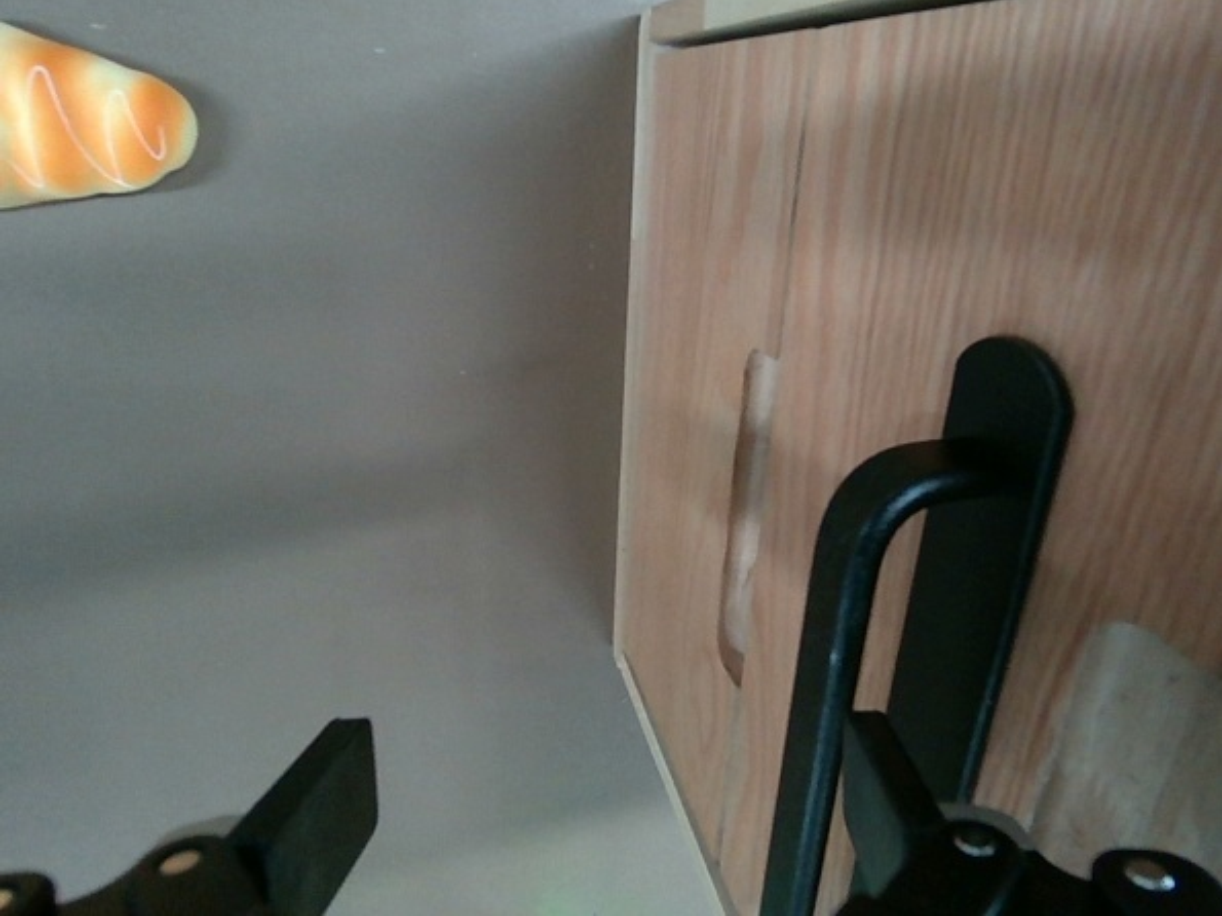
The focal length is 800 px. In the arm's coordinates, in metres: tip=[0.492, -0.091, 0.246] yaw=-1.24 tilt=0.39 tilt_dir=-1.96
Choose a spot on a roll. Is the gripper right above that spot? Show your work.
Roll: pixel (81, 111)
Going straight down, the gripper lands at: (483, 348)
Gap right in the picture ≈ -0.129 m
Gap up in the picture ≈ 0.108 m
Picture right, in the arm's axes = (cos(yaw), sin(yaw)) = (cos(-1.24), sin(-1.24)) = (0.325, -0.946)
Picture up, in the arm's axes = (-sin(yaw), cos(yaw)) = (0.946, 0.325)
Move = gap right × picture right + gap up × picture up = -0.129 × (0.325, -0.946) + 0.108 × (0.946, 0.325) = (0.060, 0.157) m
Goal = tip + move = (0.492, -0.091) + (0.060, 0.157) = (0.552, 0.066) m
Length of the move = √(0.060² + 0.157²) = 0.168 m
Lined up (within 0.02 m)? 0.168 ≥ 0.02, so no
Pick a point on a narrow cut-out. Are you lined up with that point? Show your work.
Narrow cut-out: pixel (750, 506)
Going straight down, the gripper lands at: (483, 348)
Gap right in the picture ≈ 0.071 m
Gap up in the picture ≈ -0.016 m
Picture right, in the arm's axes = (cos(yaw), sin(yaw)) = (cos(-1.24), sin(-1.24)) = (0.325, -0.946)
Picture up, in the arm's axes = (-sin(yaw), cos(yaw)) = (0.946, 0.325)
Move = gap right × picture right + gap up × picture up = 0.071 × (0.325, -0.946) + (-0.016) × (0.946, 0.325) = (0.008, -0.072) m
Goal = tip + move = (0.492, -0.091) + (0.008, -0.072) = (0.500, -0.163) m
Length of the move = √(0.008² + (-0.072)²) = 0.072 m
Lined up (within 0.02 m)? 0.072 ≥ 0.02, so no
